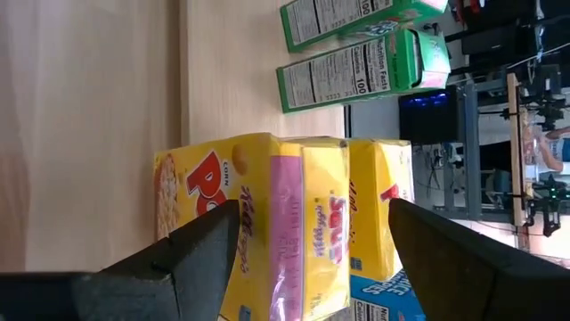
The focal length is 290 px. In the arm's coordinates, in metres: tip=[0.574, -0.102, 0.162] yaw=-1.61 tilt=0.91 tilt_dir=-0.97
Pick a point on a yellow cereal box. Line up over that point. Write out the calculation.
Yellow cereal box: pixel (254, 201)
Where the gripper would land: (319, 208)
Gap right in the picture ≈ -0.020 m
Gap up in the picture ≈ 0.002 m
Picture right, in the arm's axes = (cos(yaw), sin(yaw)) = (cos(-1.61), sin(-1.61)) = (-0.039, -0.999)
Picture up, in the arm's axes = (-sin(yaw), cos(yaw)) = (0.999, -0.039)
Move = gap right × picture right + gap up × picture up = -0.020 × (-0.039, -0.999) + 0.002 × (0.999, -0.039) = (0.003, 0.020) m
Target = tip + move = (0.574, -0.102) + (0.003, 0.020) = (0.577, -0.082) m
Distance to move = √(0.003² + 0.020²) = 0.02022 m
Lined up before moving (within 0.02 m)? 0.02022 ≥ 0.02, so no
